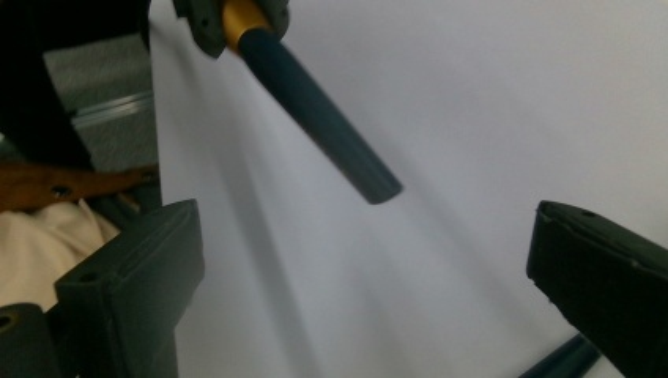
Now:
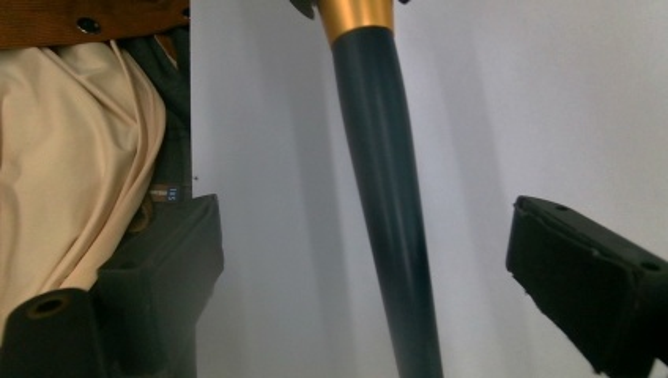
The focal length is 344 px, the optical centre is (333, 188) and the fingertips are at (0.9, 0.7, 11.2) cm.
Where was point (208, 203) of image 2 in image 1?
[186, 209]
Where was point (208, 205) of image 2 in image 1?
[186, 210]
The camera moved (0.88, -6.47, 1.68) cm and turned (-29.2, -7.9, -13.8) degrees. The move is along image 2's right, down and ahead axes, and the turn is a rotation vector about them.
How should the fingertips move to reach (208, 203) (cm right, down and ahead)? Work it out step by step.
Match in image 1: (186, 209)
Lens distortion: small
With the camera's turn undone = (186, 209) rotated by (29.2, 7.9, 13.8) degrees = (246, -7)
Disparity in y = -7 - 203 = -210 px
Pixels from centre = -7 - 188 = -195 px
Depth = (focal length × move down - pixels from centre × move ahead) / disparity = (344 × (-6.47) - (-195) × 1.68) / (-210) = (-2225.68 - (-327.6)) / (-210) = -1898.08 / (-210) = 9.0 cm
Right of the camera = (x - centre x) × depth / focal length = (208 - 333) × 9.0 / 344 = -3.3 cm
Down from the camera = (y - centre y) × depth / focal length = (203 - 188) × 9.0 / 344 = 0.4 cm
From the fingertips = (right, down, depth) - fingertips = (-3.3, 0.4, 9.0) - (0.9, 0.7, 11.2) = (-4.2, -0.3, -2.2) cm
Would closing now pinch that exact spot? maybe
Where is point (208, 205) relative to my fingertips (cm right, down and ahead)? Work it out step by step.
Match in image 1: (186, 210)
Lens distortion: small
With the camera's turn undone = (186, 210) rotated by (29.2, 7.9, 13.8) degrees = (246, -6)
Disparity in y = -6 - 205 = -211 px
Pixels from centre = -6 - 188 = -194 px
Depth = (focal length × move down - pixels from centre × move ahead) / disparity = (344 × (-6.47) - (-194) × 1.68) / (-211) = (-2225.68 - (-325.92)) / (-211) = -1899.76 / (-211) = 9.0 cm
Right of the camera = (x - centre x) × depth / focal length = (208 - 333) × 9.0 / 344 = -3.3 cm
Down from the camera = (y - centre y) × depth / focal length = (205 - 188) × 9.0 / 344 = 0.4 cm
From the fingertips = (right, down, depth) - fingertips = (-3.3, 0.4, 9.0) - (0.9, 0.7, 11.2) = (-4.2, -0.3, -2.2) cm
Would closing now pinch that exact spot? maybe
